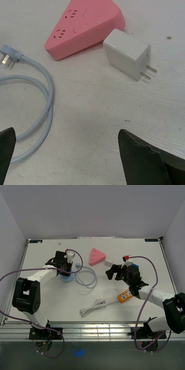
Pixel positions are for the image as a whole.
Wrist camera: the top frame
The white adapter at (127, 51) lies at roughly 22.3 cm from the camera.
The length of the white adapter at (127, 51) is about 7.5 cm.
